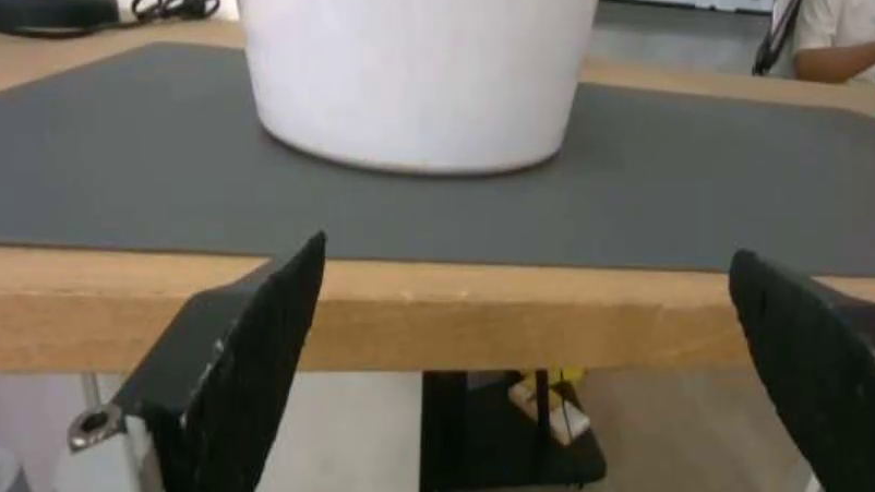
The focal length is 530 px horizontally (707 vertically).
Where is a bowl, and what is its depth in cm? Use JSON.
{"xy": [409, 36], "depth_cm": 24.9}
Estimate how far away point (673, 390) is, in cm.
163.2
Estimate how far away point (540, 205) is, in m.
0.280
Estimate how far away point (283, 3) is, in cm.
25.2
